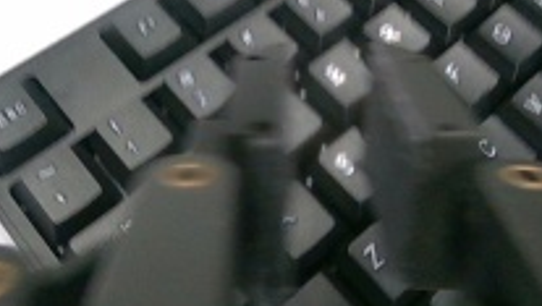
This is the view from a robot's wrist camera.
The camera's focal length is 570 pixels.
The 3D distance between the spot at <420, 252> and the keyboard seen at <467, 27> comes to three inches.
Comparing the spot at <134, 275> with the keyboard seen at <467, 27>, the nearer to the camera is the spot at <134, 275>.
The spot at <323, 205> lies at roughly five inches from the camera.
